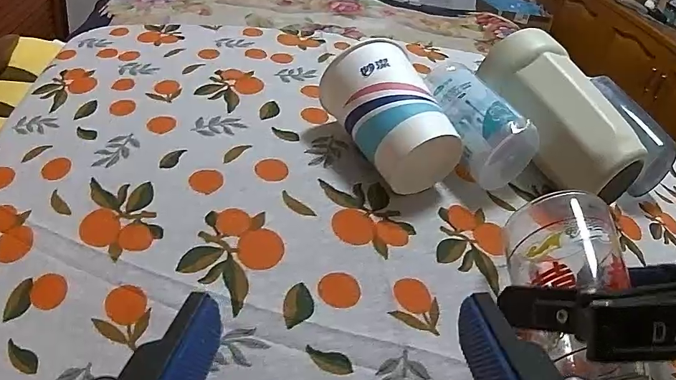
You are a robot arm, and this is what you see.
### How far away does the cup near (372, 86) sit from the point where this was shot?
approx. 0.261 m

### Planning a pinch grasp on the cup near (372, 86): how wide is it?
approx. 0.055 m

